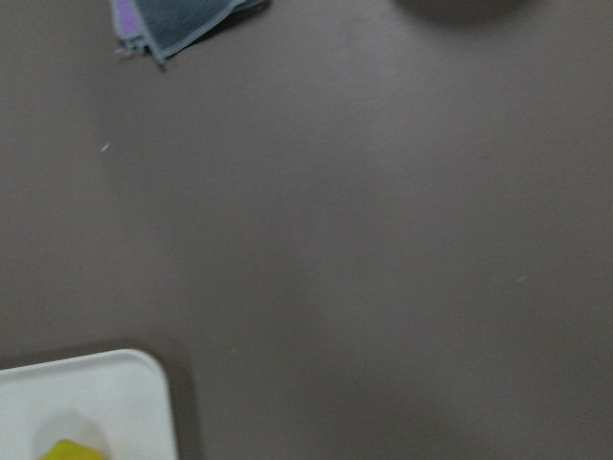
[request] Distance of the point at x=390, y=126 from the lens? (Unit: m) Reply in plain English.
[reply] The photo places the point at x=390, y=126 at a depth of 0.370 meters.
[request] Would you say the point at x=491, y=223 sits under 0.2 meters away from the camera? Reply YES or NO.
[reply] NO
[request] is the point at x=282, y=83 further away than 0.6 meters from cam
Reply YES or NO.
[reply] NO
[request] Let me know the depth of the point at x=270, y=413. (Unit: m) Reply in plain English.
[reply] The z-distance from the camera to the point at x=270, y=413 is 0.361 meters.
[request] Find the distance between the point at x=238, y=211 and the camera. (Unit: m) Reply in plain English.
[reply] From where the picture was taken, the point at x=238, y=211 is about 0.376 meters away.
